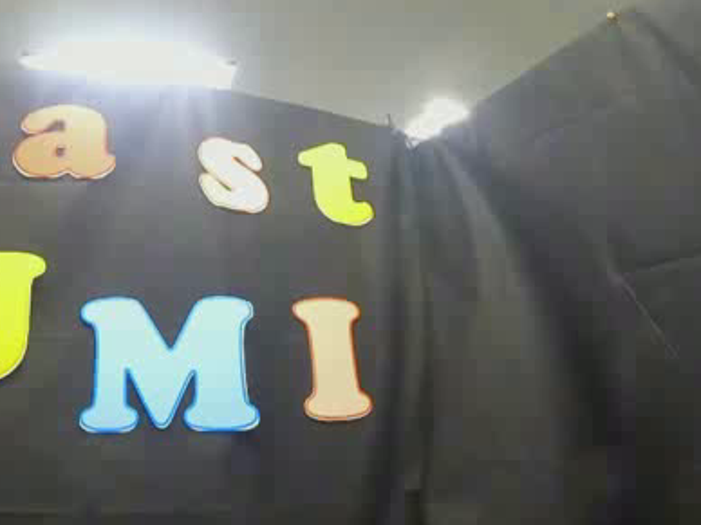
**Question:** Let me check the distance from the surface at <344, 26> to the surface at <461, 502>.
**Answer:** About 248.0 cm.

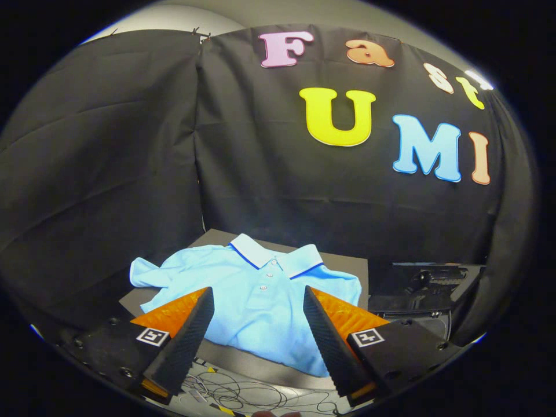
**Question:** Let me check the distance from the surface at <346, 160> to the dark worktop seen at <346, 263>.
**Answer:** About 56.6 cm.

